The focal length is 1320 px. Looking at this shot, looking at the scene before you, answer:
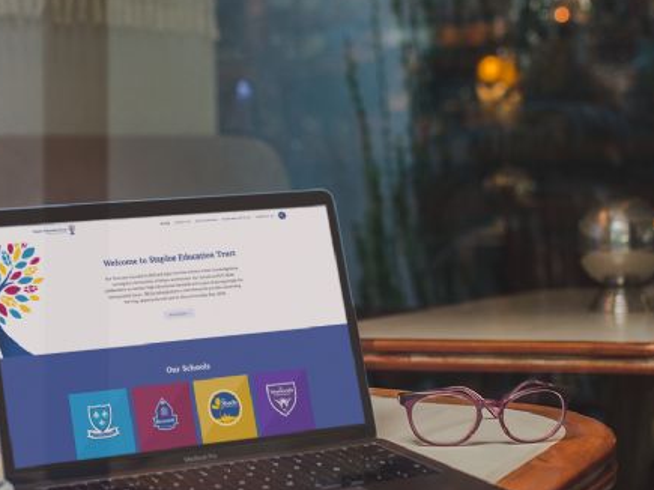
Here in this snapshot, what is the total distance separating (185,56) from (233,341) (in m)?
1.72

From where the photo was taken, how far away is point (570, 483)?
3.00 feet

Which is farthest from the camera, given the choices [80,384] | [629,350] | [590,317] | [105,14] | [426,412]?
[105,14]

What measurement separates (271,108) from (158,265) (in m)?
1.79

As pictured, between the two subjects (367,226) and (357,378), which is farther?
(367,226)

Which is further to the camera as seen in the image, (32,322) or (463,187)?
(463,187)

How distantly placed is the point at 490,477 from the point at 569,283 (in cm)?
197

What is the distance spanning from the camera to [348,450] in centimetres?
98

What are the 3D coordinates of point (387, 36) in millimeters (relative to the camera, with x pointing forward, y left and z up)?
(3344, -149, 522)

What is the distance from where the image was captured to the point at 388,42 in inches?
132

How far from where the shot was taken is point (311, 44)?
3.05 metres

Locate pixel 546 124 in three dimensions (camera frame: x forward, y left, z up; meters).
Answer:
(3.59, -0.59, 0.32)

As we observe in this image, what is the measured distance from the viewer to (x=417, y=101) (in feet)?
11.2

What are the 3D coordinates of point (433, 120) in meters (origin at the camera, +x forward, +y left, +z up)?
(3.44, -0.27, 0.32)

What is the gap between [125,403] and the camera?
95 centimetres

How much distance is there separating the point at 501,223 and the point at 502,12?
0.64 meters

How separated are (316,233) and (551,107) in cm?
260

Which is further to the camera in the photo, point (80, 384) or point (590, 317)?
point (590, 317)

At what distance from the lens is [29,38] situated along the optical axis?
222cm

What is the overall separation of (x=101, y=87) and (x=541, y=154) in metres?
1.50

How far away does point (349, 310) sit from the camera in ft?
3.54

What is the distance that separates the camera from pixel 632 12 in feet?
11.8

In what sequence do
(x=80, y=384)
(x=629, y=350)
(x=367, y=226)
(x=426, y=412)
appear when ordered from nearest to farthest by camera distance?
1. (x=80, y=384)
2. (x=426, y=412)
3. (x=629, y=350)
4. (x=367, y=226)
